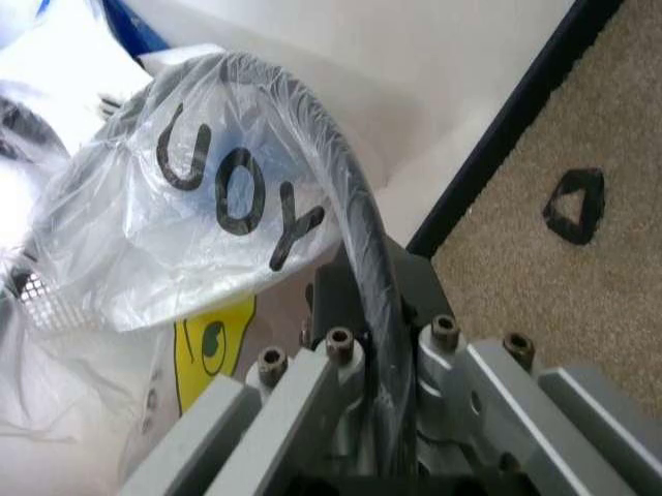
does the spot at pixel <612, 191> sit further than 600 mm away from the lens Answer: No
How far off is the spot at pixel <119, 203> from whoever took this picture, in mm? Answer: 150
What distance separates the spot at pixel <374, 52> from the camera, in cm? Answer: 36.4
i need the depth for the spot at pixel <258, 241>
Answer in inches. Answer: 5.4
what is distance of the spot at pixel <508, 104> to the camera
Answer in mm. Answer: 425
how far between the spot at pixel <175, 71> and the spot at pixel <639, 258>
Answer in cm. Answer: 42.0
